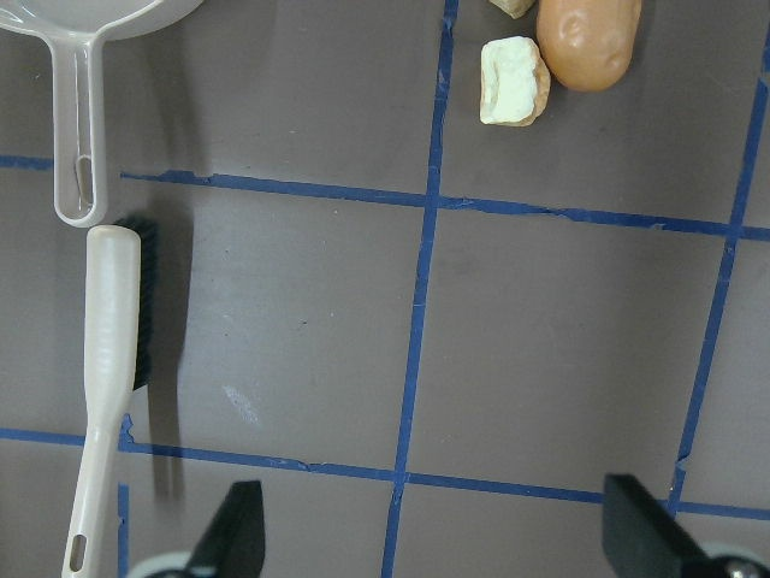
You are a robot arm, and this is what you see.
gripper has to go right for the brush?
no

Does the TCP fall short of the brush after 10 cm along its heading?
yes

